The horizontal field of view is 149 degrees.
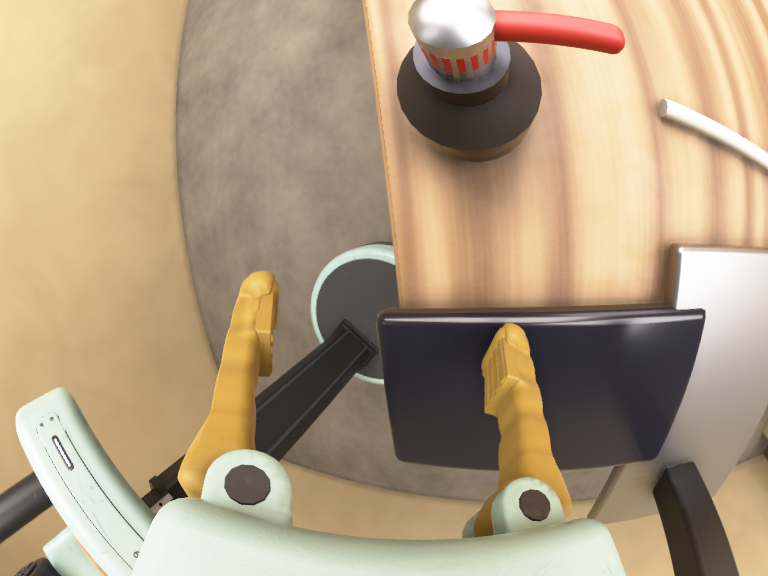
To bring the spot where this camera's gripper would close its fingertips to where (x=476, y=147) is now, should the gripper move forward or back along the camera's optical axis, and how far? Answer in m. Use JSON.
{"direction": "back", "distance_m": 0.020}

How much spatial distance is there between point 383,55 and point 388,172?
80 millimetres

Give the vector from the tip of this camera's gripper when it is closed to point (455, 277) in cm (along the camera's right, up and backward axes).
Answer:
(4.0, 2.3, -3.5)

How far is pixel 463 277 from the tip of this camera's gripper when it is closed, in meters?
0.060

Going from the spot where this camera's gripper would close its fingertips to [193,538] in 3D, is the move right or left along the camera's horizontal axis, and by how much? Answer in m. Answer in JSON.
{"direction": "left", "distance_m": 0.028}

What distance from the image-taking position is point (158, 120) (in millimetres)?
1067

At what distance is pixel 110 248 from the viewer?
3.028ft

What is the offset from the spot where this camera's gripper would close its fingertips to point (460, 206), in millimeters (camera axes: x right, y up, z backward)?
(41, 63, -23)

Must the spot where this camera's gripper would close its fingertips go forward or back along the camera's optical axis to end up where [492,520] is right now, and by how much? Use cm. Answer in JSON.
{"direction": "back", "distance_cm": 8.3}

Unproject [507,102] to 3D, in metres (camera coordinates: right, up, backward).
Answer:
(0.050, 0.075, -0.096)

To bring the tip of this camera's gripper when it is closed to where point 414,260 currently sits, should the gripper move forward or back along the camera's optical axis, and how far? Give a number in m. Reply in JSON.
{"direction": "forward", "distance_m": 0.041}

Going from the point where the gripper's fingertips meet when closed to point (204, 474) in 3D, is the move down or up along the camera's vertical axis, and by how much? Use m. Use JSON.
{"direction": "down", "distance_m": 0.022}

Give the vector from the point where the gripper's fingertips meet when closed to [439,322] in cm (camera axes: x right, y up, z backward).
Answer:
(2.9, -0.2, -2.8)

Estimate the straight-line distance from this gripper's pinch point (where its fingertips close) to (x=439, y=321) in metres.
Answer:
0.040

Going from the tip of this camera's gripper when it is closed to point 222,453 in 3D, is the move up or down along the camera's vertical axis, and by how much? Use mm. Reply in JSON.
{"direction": "down", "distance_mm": 19}

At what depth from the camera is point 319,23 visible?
0.801m

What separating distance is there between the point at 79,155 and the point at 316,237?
1.208 m

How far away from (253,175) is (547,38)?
1237mm

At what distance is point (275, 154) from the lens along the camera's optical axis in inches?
39.93

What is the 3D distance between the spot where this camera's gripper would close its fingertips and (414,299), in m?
0.052
